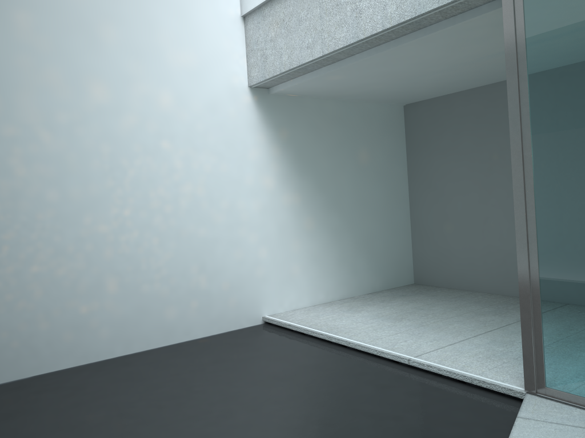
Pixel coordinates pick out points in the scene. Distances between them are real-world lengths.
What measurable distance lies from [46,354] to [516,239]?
10.1 feet

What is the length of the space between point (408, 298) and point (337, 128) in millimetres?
1808

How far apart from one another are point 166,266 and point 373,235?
7.50 feet

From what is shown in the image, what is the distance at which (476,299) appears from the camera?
4.68 m

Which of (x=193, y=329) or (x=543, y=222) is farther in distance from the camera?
(x=193, y=329)

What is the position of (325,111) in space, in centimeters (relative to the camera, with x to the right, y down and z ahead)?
(33, -89, 500)

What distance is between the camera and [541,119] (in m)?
2.40

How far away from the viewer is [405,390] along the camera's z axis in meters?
2.79

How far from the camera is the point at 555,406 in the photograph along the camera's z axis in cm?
234

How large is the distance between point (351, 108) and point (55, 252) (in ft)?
10.2

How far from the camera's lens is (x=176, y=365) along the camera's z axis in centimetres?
346

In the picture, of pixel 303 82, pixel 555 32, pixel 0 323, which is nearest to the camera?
pixel 555 32

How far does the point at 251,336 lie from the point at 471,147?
110 inches

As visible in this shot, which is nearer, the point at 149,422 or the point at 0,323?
the point at 149,422

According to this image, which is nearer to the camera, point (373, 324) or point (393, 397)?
point (393, 397)

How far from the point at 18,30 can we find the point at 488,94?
13.0 ft

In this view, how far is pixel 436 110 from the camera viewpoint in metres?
5.29

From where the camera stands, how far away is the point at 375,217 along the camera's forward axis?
17.5ft

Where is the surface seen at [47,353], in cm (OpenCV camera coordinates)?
(-168, 105, 348)

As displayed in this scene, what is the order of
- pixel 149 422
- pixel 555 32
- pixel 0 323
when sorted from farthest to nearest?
pixel 0 323, pixel 149 422, pixel 555 32

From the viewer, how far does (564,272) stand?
2350 mm

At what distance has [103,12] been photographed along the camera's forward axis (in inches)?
148

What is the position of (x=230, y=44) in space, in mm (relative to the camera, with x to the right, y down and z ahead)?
(-538, -1367, 4394)
